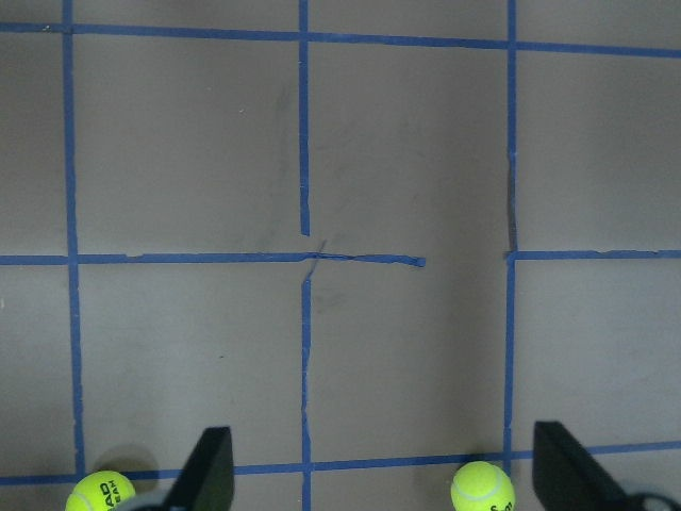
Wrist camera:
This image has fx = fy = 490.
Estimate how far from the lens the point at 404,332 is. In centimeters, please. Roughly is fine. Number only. 56
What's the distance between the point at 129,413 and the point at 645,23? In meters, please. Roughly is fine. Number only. 0.74
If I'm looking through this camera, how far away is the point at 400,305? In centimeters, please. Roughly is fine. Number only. 56
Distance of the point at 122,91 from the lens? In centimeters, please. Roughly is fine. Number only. 51
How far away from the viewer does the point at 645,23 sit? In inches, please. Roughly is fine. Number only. 23
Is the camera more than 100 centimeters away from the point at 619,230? No
